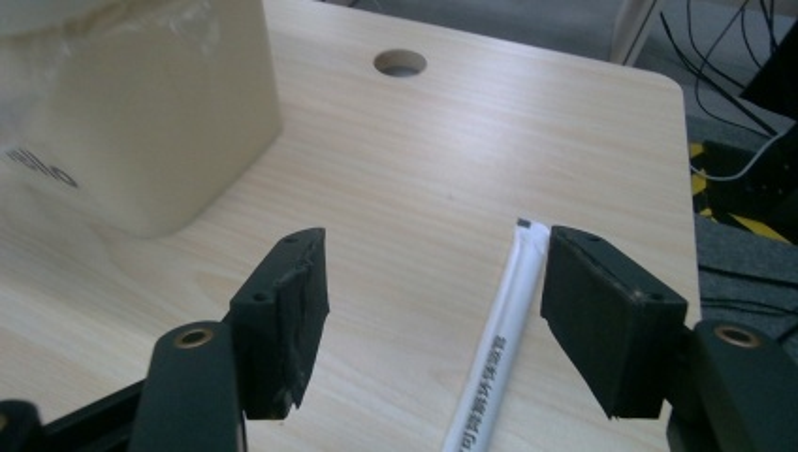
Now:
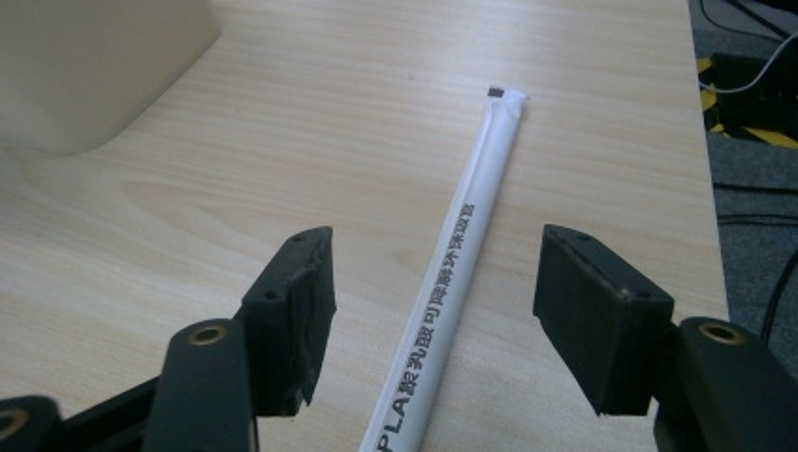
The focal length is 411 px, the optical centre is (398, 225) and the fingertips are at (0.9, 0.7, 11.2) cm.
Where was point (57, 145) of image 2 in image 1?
[138, 228]
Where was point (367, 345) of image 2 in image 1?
out of view
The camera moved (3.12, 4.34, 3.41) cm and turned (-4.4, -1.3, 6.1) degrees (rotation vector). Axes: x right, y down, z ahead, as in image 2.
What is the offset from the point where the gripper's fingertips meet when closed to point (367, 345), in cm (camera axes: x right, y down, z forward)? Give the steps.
Same point in image 1: out of view, so can't triangulate
Estimated depth ≈ 15.6 cm
Right of the camera = (x - centre x) * depth / focal length = (367 - 398) * 15.6 / 411 = -1.2 cm
Down from the camera = (y - centre y) * depth / focal length = (345 - 225) * 15.6 / 411 = 4.6 cm
Offset = (right, down, depth) - fingertips = (-1.2, 4.6, 15.6) - (0.9, 0.7, 11.2) = (-2.1, 3.9, 4.4) cm
Would closing now pinch that exact spot? no
